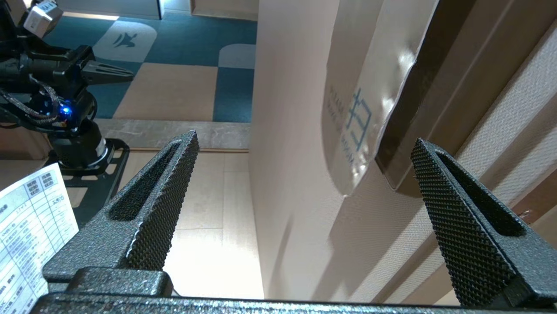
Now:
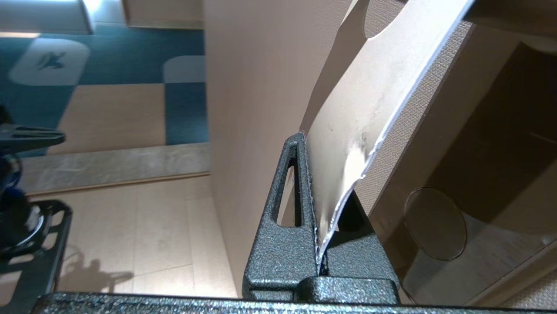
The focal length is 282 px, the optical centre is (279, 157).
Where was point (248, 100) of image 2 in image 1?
[287, 63]
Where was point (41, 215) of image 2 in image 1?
[106, 147]
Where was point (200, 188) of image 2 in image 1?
[238, 163]
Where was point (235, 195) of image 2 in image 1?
[268, 161]
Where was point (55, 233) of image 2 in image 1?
[115, 164]
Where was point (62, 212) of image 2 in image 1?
[122, 149]
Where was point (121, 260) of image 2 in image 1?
hidden
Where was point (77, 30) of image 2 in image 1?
[149, 15]
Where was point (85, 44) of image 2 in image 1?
[153, 28]
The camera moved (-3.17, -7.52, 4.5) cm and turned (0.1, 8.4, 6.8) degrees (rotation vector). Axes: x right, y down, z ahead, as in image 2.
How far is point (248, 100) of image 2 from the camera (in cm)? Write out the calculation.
Match in image 1: (287, 63)
Lens distortion: small
Corrected for the turn = (287, 63) rotated by (-0.1, -8.4, -6.8) degrees = (234, 65)
Disparity in y = 65 − 100 = -35 px
Pixels from centre = 65 − 157 = -92 px
Depth = (focal length × move down − pixels from centre × move ahead) ÷ disparity = (282 × (-7.52) − (-92) × 4.5) ÷ (-35) = (-2120.64 − (-414)) ÷ (-35) = -1706.64 ÷ (-35) = 48.8 cm
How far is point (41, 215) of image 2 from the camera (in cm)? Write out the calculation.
Match in image 1: (106, 147)
Lens distortion: small
Corrected for the turn = (106, 147) rotated by (-0.1, -8.4, -6.8) degrees = (43, 172)
Disparity in y = 172 − 215 = -43 px
Pixels from centre = 172 − 157 = 15 px
Depth = (focal length × move down − pixels from centre × move ahead) ÷ disparity = (282 × (-7.52) − 15 × 4.5) ÷ (-43) = (-2120.64 − 67.5) ÷ (-43) = -2188.14 ÷ (-43) = 50.9 cm
